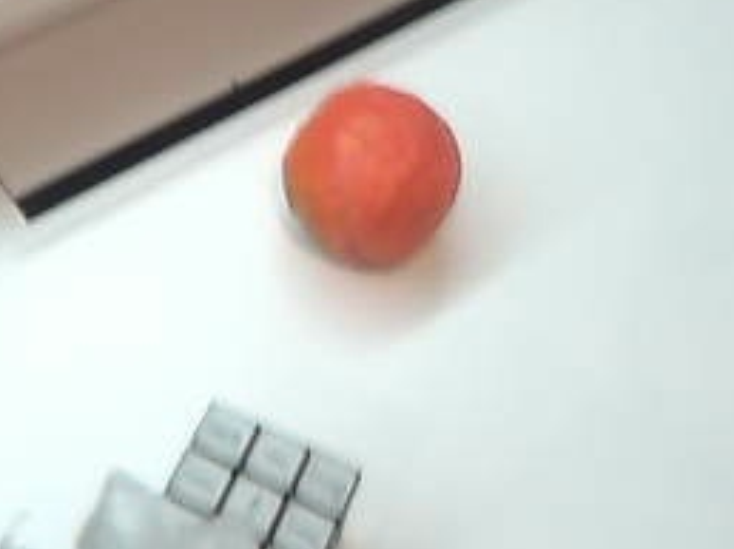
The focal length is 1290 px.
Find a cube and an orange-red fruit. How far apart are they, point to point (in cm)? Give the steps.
Cube: pixel (263, 527), depth ~ 42.2 cm
Orange-red fruit: pixel (368, 174), depth ~ 50.0 cm
Gap in the image plane ~ 12.1 cm
Depth gap = 50.0 - 42.2 = 7.8 cm
Straight-line distance = sqrt(gap in the image plane**2 + depth gap**2) = sqrt(12.1**2 + 7.8**2) = 14.4 cm
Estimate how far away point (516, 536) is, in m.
0.48
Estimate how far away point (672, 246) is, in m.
0.56
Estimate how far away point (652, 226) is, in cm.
56.4
